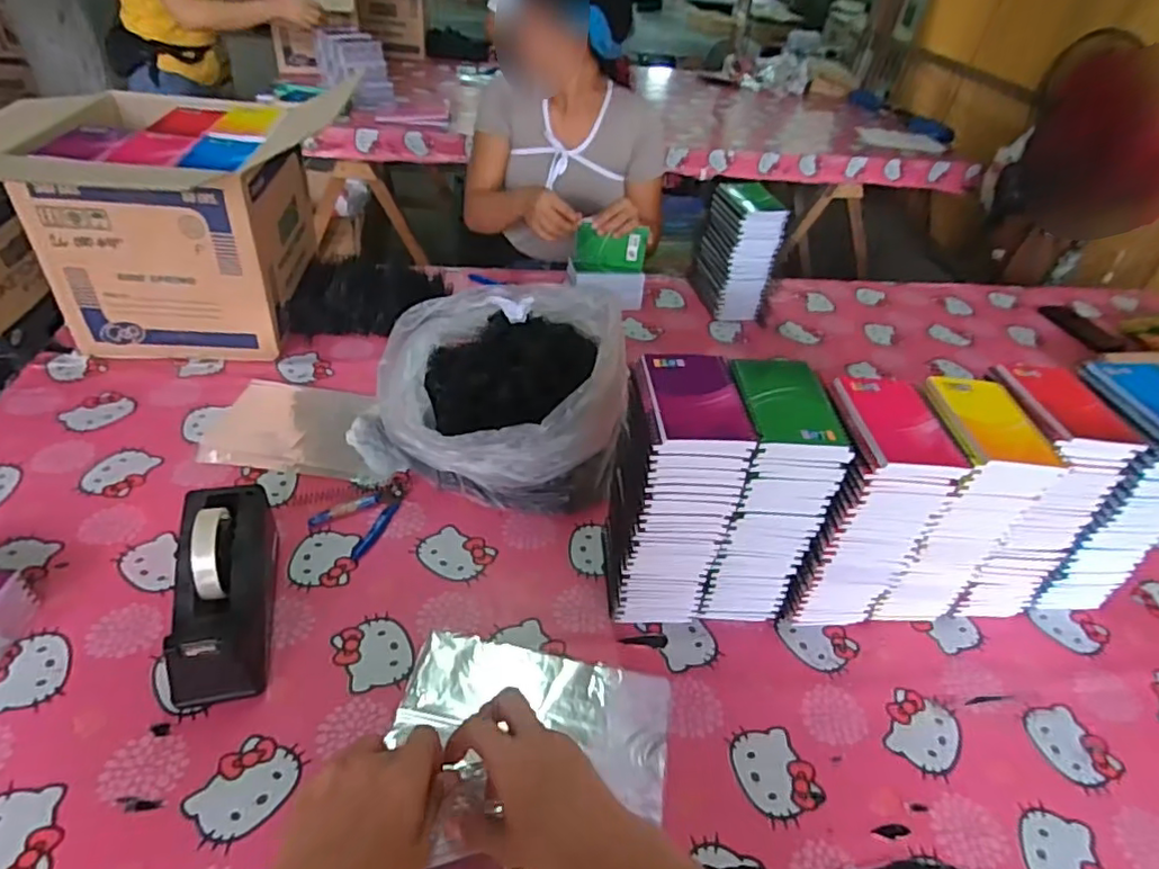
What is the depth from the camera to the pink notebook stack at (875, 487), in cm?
70.3
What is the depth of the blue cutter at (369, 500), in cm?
80.7
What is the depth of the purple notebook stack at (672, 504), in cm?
68.2
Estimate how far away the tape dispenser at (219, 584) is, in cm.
64.8
